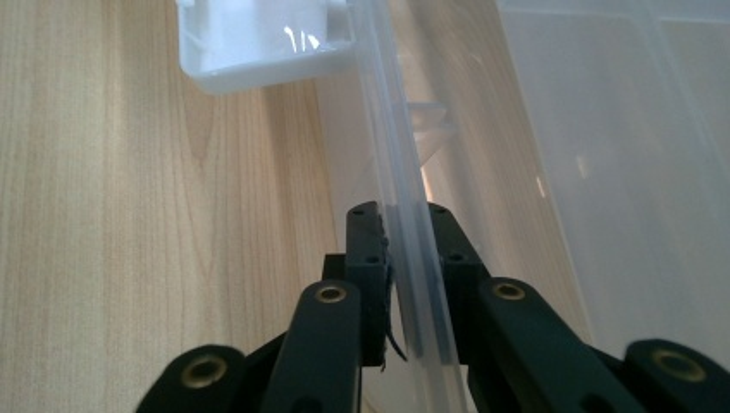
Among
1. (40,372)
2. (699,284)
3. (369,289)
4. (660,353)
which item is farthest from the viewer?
(699,284)

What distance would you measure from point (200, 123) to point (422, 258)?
0.451 ft

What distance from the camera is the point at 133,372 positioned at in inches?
5.50

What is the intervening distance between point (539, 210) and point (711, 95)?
165 millimetres

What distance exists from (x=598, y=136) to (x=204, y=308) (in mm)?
235

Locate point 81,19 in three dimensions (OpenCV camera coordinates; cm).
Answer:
(-13.3, -8.8, 17.5)

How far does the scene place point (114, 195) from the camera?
0.513 ft

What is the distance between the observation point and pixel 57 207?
0.493ft

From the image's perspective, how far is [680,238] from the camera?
0.21 metres

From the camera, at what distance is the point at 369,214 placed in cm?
10.2

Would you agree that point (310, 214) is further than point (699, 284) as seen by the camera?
No

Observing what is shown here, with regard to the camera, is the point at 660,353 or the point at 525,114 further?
the point at 525,114

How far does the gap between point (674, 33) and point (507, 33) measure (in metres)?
0.13

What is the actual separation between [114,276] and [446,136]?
0.17 m

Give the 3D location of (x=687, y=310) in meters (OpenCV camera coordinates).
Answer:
(0.177, 0.057, 0.203)

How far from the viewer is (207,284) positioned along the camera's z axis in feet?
0.51

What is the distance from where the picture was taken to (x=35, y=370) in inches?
5.24

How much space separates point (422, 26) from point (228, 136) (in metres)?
0.13

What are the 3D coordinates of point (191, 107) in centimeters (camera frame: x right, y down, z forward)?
(-8.1, -4.6, 17.5)

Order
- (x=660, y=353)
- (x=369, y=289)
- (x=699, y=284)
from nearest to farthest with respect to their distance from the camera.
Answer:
(x=660, y=353)
(x=369, y=289)
(x=699, y=284)

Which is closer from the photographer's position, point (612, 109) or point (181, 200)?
point (181, 200)

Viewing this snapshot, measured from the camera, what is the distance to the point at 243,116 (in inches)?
7.06

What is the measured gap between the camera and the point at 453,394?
72mm
